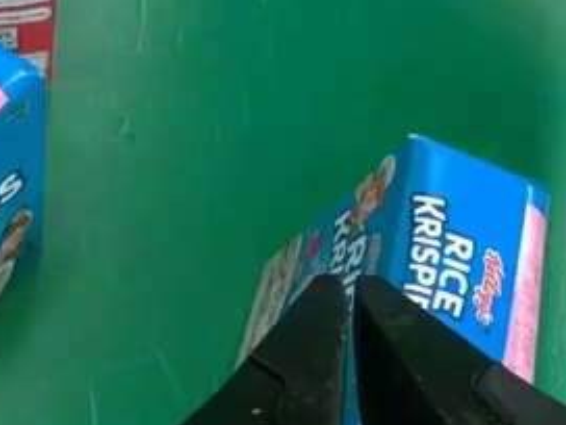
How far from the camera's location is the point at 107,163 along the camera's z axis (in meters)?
0.264

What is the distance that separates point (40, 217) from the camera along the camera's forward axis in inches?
8.31

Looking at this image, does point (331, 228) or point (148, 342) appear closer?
point (331, 228)

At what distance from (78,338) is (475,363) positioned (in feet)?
0.624

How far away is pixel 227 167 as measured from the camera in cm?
28.0

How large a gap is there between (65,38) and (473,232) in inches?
7.66

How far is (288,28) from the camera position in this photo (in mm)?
315

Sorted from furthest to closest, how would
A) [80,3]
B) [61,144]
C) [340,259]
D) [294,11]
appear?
[294,11] → [80,3] → [61,144] → [340,259]

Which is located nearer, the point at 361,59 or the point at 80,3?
the point at 80,3

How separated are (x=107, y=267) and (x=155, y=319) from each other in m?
0.026

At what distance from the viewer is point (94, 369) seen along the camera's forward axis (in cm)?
23.7

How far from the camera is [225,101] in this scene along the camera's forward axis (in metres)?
0.291

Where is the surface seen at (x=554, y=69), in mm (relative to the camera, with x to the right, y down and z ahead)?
(147, -77, 361)

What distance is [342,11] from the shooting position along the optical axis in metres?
0.328

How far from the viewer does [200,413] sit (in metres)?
0.066

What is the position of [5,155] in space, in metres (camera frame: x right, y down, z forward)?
(-0.062, -0.013, 0.152)

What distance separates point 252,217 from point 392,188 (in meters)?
0.115

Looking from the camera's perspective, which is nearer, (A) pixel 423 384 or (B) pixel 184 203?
(A) pixel 423 384

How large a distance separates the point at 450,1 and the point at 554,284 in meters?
0.156

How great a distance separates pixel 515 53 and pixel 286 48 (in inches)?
5.15

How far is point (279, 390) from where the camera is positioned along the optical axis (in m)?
0.069

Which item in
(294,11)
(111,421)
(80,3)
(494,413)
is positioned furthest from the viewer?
(294,11)

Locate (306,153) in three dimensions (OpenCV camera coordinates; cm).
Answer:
(1.1, -2.6, 29.4)
